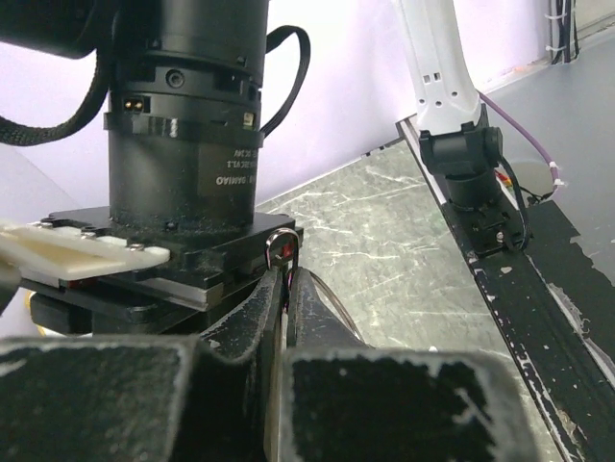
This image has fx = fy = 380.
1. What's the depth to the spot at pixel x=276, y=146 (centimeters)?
78.6
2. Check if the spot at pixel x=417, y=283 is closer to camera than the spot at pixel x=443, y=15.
nope
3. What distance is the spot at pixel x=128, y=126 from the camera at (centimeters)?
12.5
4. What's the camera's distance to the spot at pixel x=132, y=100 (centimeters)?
12.2
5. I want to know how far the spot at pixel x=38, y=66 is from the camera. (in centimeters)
66.2
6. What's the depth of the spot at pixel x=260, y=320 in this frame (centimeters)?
9.2
